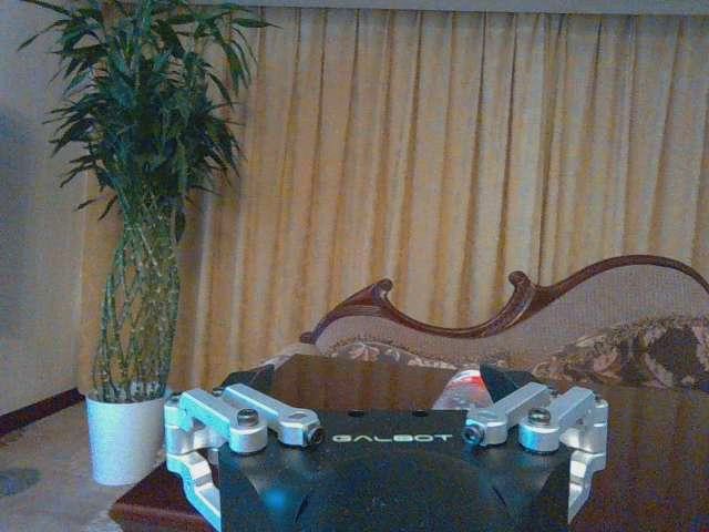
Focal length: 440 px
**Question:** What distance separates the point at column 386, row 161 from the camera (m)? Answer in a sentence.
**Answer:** The point at column 386, row 161 is at a depth of 2.41 meters.

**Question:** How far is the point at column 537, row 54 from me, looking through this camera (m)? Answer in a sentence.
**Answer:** The z-distance from the camera to the point at column 537, row 54 is 2.29 meters.

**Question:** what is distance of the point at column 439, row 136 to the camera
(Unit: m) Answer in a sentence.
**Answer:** Measured from the camera, the point at column 439, row 136 is 2.38 meters away.

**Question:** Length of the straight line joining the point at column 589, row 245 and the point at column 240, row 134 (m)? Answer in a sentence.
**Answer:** The actual distance between the point at column 589, row 245 and the point at column 240, row 134 is close to 2.02 meters.

